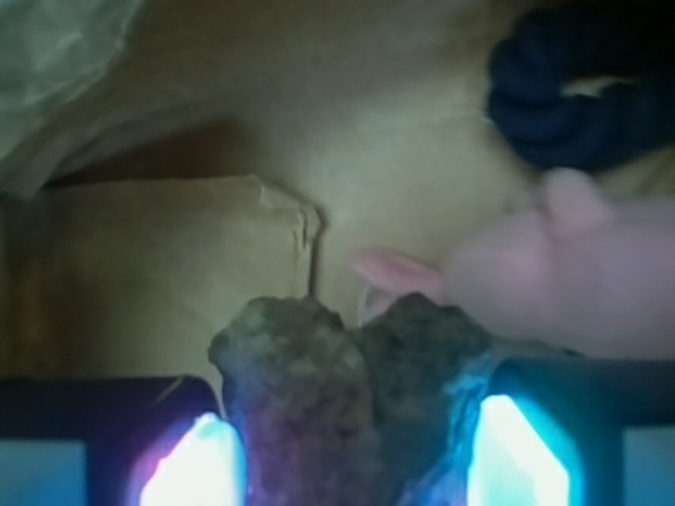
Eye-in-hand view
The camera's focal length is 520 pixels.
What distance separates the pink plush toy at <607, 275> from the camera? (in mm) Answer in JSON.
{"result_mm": 111}

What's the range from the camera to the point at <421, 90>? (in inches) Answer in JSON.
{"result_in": 6}

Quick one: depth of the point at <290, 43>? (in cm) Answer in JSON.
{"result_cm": 14}

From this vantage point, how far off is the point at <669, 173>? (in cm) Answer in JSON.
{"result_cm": 13}

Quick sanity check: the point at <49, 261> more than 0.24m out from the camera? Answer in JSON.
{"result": false}

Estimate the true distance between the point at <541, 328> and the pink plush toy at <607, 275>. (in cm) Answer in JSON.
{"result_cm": 2}

